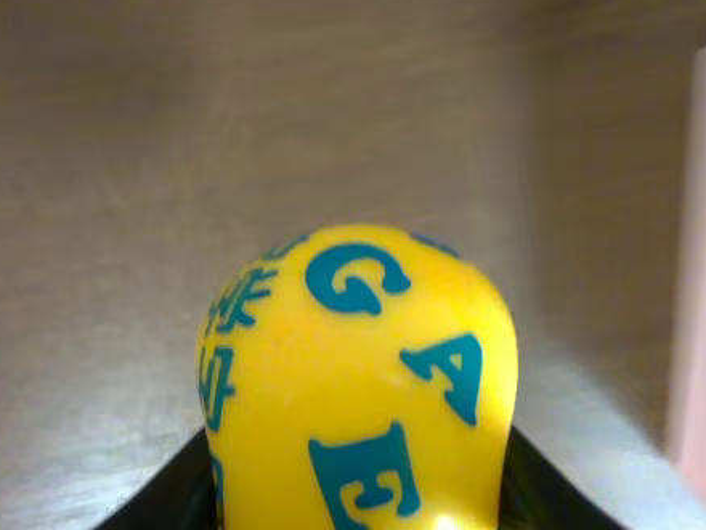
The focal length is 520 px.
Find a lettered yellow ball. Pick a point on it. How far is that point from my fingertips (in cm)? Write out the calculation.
Where the fingertips would meet: at (358, 427), depth ≈ 9.5 cm
Lettered yellow ball: at (358, 344), depth ≈ 6.6 cm
Forward = object depth - fingertip depth = 6.6 - 9.5 = -2.9 cm
Right of the fingertips ≈ 0.0 cm
Down from the fingertips ≈ -2.1 cm
Distance = √(forward² + right² + down²) = √((-2.9)² + 0.0² + (-2.1)²) = 3.6 cm
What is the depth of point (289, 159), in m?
0.19
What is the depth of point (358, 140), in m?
0.19
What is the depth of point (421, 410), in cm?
6.5
